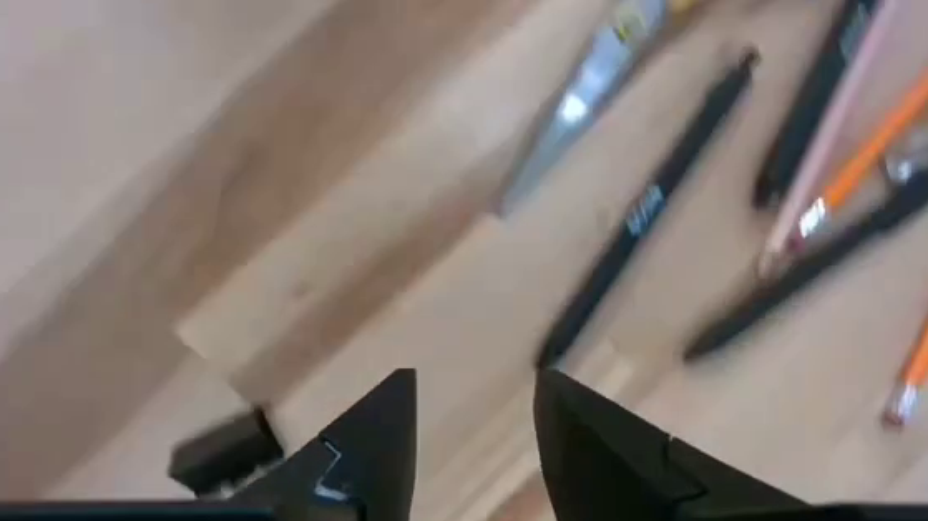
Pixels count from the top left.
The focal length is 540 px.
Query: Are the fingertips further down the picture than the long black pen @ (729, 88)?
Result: yes
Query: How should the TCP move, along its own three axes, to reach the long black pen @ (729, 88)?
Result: right by 0.101 metres, then up by 0.063 metres, then forward by 0.123 metres
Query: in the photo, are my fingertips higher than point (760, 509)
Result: yes
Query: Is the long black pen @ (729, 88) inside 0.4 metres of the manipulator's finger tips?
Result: yes
